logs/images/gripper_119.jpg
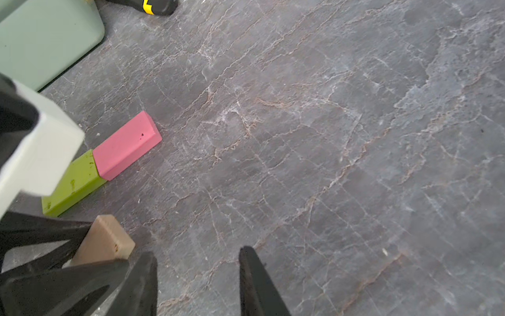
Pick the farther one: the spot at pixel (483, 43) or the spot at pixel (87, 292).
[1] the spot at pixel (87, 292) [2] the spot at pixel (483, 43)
[2] the spot at pixel (483, 43)

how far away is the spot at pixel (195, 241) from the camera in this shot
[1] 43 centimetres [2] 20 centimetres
[2] 20 centimetres

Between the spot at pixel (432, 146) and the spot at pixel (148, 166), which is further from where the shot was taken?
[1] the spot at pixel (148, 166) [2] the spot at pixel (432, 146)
[1] the spot at pixel (148, 166)

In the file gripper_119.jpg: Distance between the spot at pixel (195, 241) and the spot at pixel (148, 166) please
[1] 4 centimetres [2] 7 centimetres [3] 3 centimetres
[2] 7 centimetres

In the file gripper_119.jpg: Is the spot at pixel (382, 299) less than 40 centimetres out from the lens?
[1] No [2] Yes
[2] Yes

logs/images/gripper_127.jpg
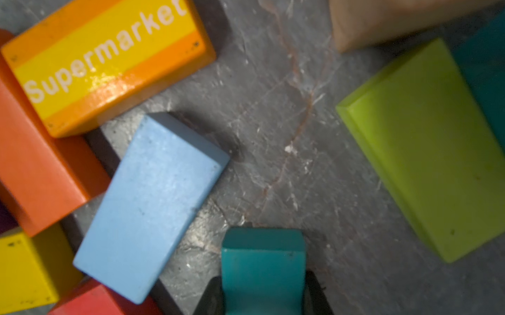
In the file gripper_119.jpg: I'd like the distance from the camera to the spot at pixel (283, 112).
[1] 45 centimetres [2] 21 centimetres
[2] 21 centimetres

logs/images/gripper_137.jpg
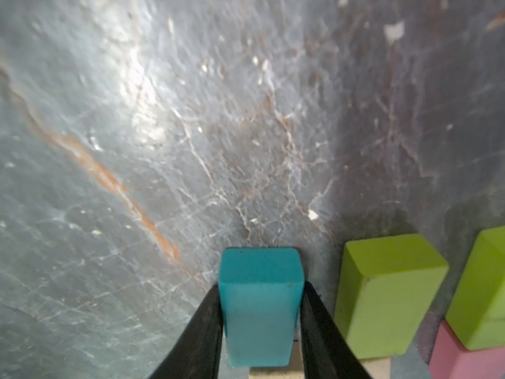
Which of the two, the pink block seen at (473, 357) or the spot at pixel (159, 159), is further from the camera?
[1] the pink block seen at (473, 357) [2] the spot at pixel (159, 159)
[1] the pink block seen at (473, 357)

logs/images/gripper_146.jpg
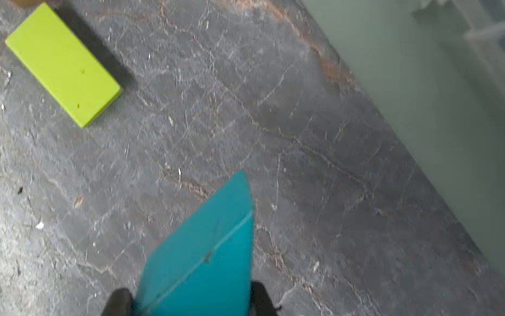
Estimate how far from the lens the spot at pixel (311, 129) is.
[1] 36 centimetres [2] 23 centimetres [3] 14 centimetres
[2] 23 centimetres

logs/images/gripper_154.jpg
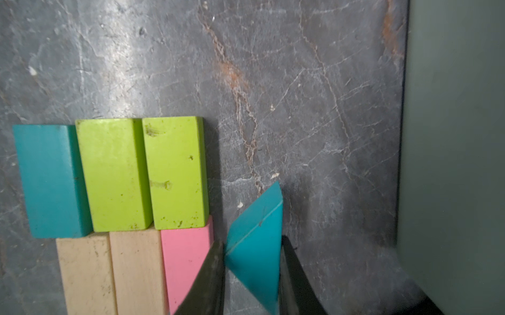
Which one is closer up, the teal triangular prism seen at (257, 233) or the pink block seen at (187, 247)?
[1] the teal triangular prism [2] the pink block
[1] the teal triangular prism

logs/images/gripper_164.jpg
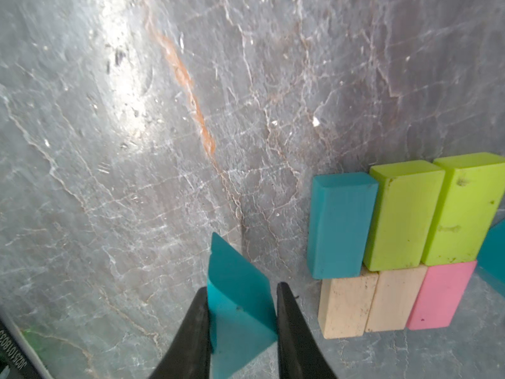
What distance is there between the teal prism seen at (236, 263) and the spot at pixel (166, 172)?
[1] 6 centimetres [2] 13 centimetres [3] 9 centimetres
[1] 6 centimetres

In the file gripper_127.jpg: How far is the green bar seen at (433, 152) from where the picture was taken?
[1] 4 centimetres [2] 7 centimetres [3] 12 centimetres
[2] 7 centimetres

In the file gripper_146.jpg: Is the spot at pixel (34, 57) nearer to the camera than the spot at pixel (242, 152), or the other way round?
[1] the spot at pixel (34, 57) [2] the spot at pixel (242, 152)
[1] the spot at pixel (34, 57)

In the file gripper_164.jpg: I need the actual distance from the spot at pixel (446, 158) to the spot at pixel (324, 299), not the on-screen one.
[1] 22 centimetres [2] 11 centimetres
[2] 11 centimetres

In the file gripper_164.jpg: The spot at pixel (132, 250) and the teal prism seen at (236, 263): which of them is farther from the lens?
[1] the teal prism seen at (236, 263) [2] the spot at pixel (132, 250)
[2] the spot at pixel (132, 250)

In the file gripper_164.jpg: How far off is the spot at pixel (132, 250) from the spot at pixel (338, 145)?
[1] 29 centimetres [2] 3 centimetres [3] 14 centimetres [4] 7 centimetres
[3] 14 centimetres

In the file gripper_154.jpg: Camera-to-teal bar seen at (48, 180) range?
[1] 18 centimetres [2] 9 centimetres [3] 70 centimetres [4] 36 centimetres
[2] 9 centimetres

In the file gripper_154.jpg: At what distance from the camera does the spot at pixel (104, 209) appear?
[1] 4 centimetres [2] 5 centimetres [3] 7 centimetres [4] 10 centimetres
[4] 10 centimetres

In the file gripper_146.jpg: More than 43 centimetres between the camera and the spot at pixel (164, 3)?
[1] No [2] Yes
[1] No

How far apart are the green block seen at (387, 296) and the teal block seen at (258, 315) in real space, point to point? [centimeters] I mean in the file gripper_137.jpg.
5 centimetres

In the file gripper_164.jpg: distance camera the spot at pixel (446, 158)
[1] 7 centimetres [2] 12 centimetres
[2] 12 centimetres

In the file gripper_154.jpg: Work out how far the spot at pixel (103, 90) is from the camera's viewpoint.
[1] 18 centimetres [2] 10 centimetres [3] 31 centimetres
[2] 10 centimetres

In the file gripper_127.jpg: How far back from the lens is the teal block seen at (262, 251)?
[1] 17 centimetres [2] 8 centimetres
[2] 8 centimetres

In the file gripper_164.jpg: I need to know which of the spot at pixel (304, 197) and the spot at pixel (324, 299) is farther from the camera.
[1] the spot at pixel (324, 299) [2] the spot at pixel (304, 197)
[1] the spot at pixel (324, 299)

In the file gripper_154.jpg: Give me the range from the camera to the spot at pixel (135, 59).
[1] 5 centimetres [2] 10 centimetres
[2] 10 centimetres

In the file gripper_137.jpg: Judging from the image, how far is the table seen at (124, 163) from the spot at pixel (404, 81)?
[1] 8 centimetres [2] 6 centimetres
[1] 8 centimetres

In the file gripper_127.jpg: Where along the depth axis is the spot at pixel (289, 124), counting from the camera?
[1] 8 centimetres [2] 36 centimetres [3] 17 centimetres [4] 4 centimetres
[1] 8 centimetres

